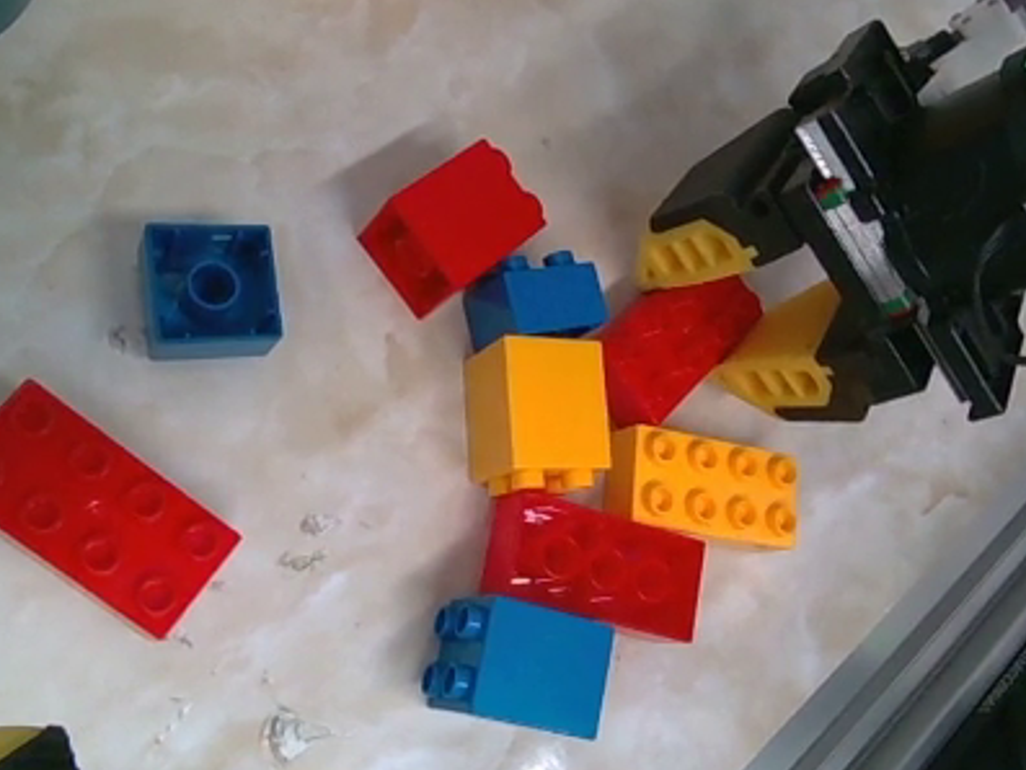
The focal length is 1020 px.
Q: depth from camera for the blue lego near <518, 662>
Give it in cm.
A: 27
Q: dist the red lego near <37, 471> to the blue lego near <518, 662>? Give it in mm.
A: 127
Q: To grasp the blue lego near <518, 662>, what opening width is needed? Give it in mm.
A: 31
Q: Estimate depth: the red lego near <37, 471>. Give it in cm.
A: 24
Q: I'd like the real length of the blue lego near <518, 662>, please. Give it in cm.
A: 5
